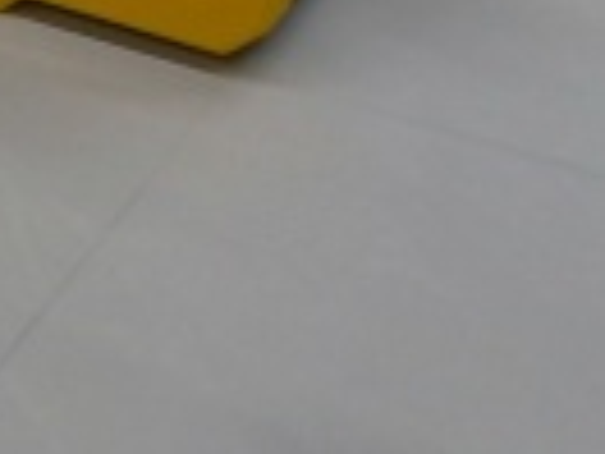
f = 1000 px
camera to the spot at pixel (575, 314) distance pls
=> 20.9 cm.
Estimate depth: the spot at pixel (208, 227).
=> 20.9 cm.
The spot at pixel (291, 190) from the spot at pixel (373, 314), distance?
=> 3.8 cm.
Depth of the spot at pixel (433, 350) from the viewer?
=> 19.3 cm.
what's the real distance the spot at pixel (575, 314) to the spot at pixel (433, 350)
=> 3.4 cm.
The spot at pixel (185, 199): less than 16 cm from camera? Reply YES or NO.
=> NO.
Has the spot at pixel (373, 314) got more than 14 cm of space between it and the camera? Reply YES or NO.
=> YES.
